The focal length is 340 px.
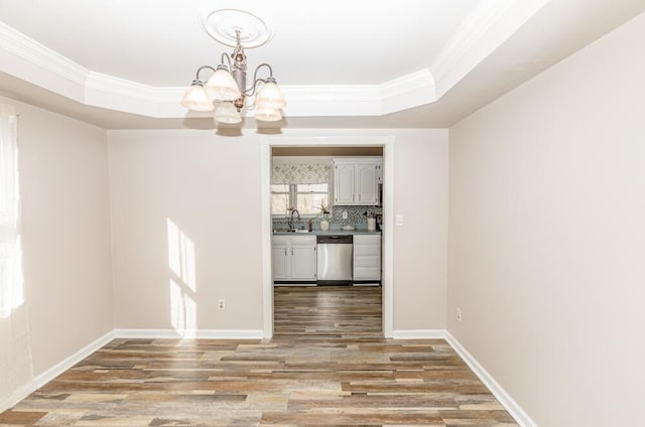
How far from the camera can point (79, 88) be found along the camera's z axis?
8.80 ft

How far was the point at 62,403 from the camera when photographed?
258 cm

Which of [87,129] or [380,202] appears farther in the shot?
[380,202]

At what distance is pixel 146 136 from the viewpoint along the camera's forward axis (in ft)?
12.0

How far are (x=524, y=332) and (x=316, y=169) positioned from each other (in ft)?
16.3

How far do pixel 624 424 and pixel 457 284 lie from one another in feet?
6.30

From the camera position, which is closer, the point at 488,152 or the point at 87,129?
the point at 488,152

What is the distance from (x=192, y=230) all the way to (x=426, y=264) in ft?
8.43

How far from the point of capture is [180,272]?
12.3ft

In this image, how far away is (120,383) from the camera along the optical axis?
2.88 m

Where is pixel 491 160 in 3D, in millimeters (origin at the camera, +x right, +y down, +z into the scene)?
(1351, -423, 2740)

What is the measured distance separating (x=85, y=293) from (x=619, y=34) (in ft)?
14.4

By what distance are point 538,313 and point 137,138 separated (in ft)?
12.9

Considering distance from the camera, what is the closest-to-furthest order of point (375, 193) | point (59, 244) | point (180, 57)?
point (180, 57) → point (59, 244) → point (375, 193)

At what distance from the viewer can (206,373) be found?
9.95 feet

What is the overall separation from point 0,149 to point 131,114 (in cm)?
96

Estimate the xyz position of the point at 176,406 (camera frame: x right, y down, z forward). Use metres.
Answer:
(-1.08, 1.44, 2.55)

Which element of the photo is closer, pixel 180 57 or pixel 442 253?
pixel 180 57

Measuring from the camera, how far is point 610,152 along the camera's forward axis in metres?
1.59

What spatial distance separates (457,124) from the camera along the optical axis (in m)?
3.42

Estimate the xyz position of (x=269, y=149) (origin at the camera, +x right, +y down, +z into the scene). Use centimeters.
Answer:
(-57, -69, 370)

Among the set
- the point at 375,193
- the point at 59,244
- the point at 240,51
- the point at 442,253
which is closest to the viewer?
the point at 240,51

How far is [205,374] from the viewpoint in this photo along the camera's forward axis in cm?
301
